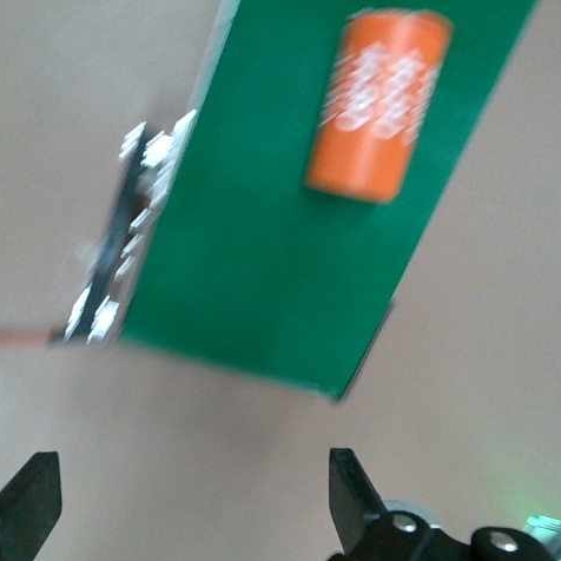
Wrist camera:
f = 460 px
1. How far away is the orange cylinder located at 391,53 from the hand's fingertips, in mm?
About 200 millimetres
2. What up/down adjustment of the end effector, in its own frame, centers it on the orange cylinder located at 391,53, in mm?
167 millimetres up
